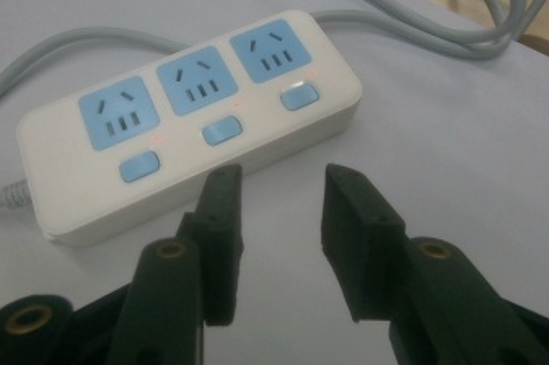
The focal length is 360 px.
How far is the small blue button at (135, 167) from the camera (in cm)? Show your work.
Actual size ≈ 1.8 cm
Edges: (122, 174), (157, 158)
Size in the image = sqrt((157 - 122)^2 + (174 - 158)^2) = 38 px
Distance = focal length * actual size / size in the image = 360 * 1.8 / 38 = 17.1 cm
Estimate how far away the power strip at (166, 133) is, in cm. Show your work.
Actual size ≈ 16.6 cm
Edges: (30, 190), (344, 61)
Size in the image = sqrt((344 - 30)^2 + (190 - 61)^2) = 339 px
Distance = focal length * actual size / size in the image = 360 * 16.6 / 339 = 17.6 cm
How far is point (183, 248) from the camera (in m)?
0.07
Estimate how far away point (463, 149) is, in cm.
19.7
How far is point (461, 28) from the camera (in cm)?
23.1
